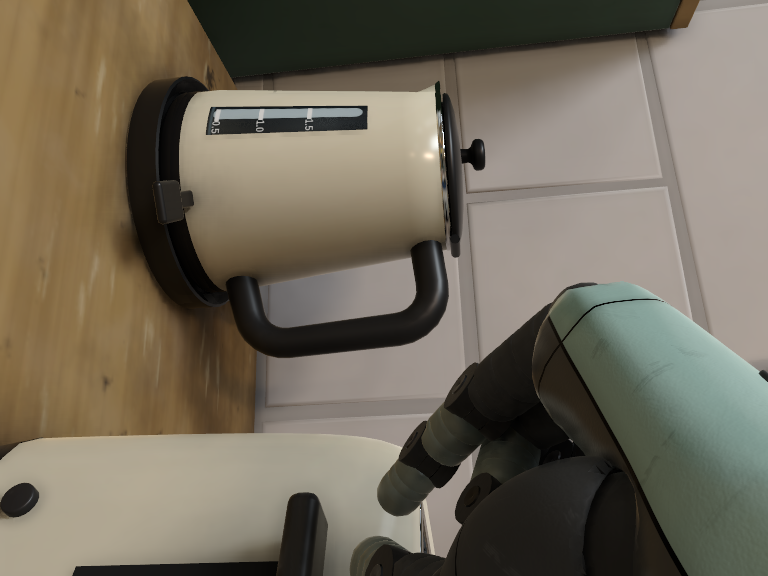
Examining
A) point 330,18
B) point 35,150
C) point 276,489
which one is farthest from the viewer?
point 330,18

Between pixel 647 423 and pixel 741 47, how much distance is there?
78.1 cm

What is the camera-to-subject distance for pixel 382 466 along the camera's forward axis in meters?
0.252

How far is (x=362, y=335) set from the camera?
443 millimetres

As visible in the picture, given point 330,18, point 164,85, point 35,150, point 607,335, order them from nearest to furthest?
1. point 607,335
2. point 35,150
3. point 164,85
4. point 330,18

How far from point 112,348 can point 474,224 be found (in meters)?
0.415

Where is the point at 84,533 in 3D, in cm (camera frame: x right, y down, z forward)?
(-11.1, 9.1, 23.5)

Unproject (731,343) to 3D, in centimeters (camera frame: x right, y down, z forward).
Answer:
(33.9, 5.4, 61.7)

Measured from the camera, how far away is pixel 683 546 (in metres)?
0.075

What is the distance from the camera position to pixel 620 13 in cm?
69.9

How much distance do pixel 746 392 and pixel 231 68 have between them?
0.766 meters

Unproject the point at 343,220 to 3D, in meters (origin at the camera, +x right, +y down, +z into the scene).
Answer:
(-0.028, -0.047, 0.438)

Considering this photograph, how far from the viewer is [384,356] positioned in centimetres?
65.7

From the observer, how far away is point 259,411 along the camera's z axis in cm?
65.7

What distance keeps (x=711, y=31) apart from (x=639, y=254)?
293mm

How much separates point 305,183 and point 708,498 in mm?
376

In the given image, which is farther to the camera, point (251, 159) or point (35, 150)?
point (251, 159)

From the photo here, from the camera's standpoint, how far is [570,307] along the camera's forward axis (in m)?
0.130

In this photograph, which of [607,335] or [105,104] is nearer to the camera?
[607,335]

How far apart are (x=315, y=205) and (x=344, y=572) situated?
267 millimetres

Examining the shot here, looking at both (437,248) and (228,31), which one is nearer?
(437,248)

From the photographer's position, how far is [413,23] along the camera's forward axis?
0.703 metres

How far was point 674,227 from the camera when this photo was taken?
0.662 meters
